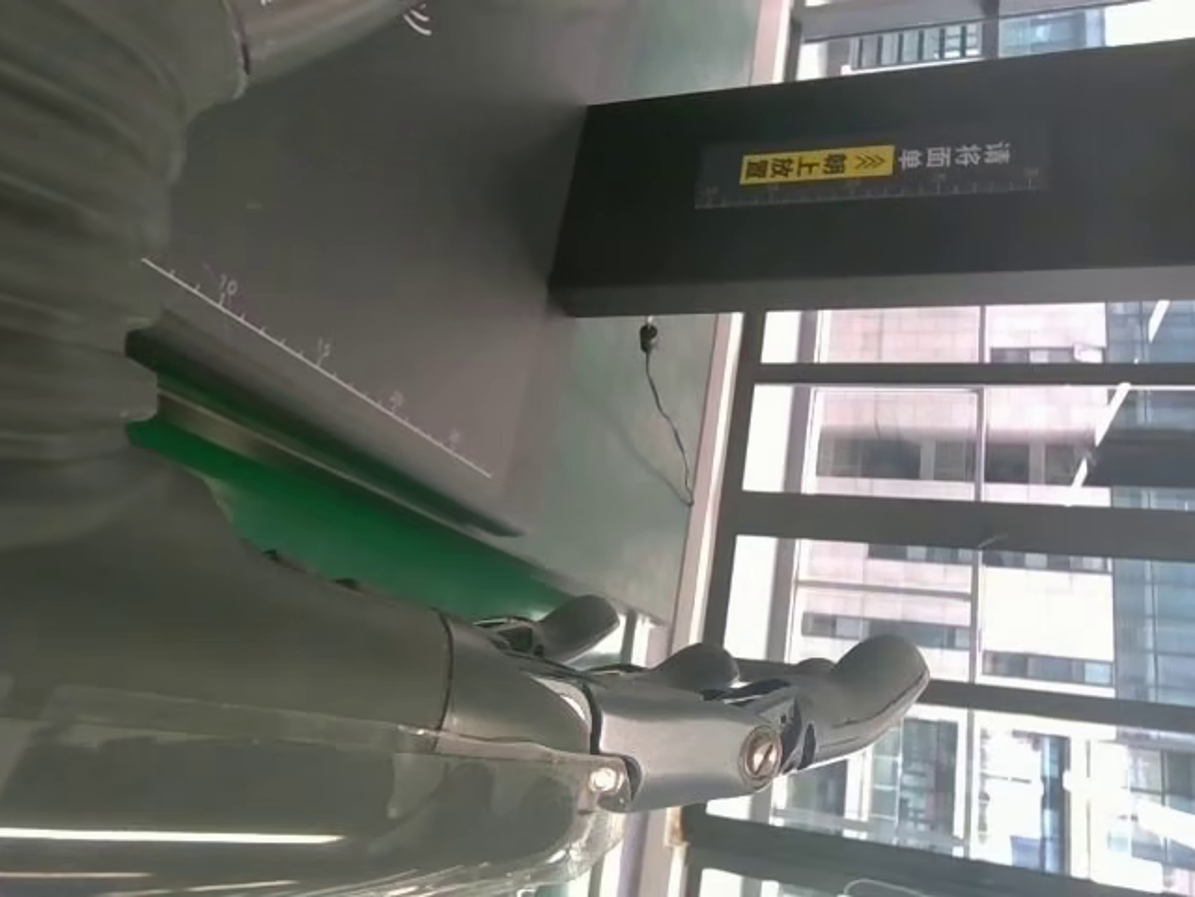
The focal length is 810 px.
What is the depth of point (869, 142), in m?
0.47
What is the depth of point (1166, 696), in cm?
277.5
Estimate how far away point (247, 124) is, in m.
0.29
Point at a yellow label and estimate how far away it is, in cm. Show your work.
Location: (839, 163)
Edge pixels: (741, 169), (894, 160)
Span in pixels = √((894 − 741)² + (169 − 160)²) = 153 px
Physical span ≈ 9.1 cm
Distance from the camera = focal length × physical span ÷ span in pixels = 810 × 9.1 ÷ 153 = 48.2 cm
